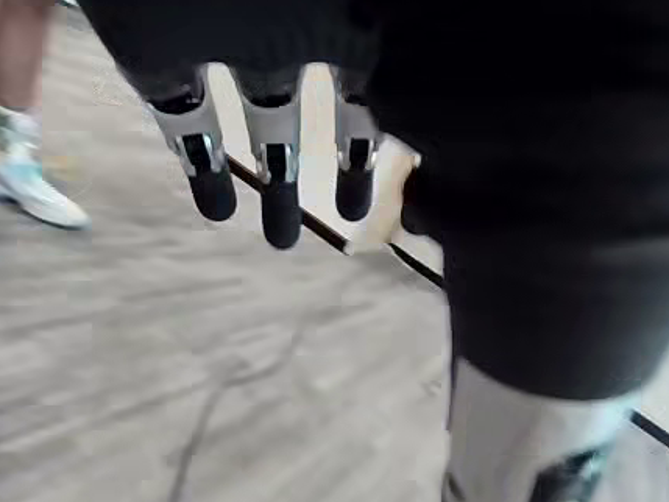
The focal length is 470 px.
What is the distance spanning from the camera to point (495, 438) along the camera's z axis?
59 mm

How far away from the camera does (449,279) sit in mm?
62

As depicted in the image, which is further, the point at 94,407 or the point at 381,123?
the point at 94,407

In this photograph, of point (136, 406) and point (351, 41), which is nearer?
point (351, 41)

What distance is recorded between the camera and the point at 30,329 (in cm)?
76.8

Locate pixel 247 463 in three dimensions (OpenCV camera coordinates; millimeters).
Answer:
(-146, 361, 765)

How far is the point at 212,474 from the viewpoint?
0.71 meters

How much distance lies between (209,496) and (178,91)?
714mm

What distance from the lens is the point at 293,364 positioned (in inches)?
41.63

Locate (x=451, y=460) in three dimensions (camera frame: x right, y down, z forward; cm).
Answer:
(1.8, 3.1, 6.9)

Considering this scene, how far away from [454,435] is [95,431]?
756 mm

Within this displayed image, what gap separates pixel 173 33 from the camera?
73 mm

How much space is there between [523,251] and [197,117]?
11.0cm

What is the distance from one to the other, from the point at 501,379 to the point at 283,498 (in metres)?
0.80

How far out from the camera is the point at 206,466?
72.0 centimetres

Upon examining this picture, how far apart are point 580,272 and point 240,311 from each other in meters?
1.12

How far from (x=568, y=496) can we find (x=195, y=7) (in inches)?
3.22

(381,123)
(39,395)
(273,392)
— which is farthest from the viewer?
(273,392)

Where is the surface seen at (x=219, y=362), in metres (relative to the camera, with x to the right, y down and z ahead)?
(-0.234, 0.227, 0.937)

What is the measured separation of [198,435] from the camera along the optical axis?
2.502 feet

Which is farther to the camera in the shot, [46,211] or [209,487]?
[46,211]

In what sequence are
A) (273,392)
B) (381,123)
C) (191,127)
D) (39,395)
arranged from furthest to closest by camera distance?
(273,392) → (39,395) → (191,127) → (381,123)

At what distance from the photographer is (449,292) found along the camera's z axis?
0.06 m
